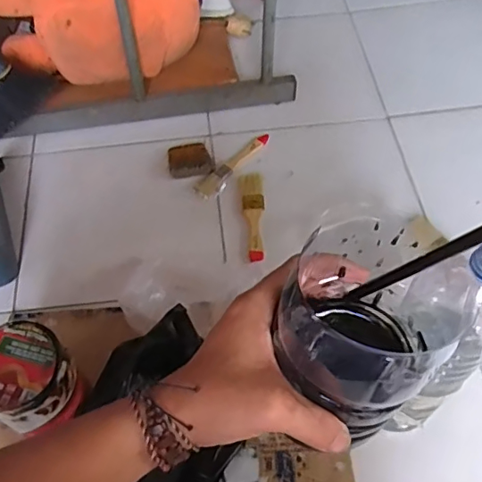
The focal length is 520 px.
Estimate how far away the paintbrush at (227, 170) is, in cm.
81.9
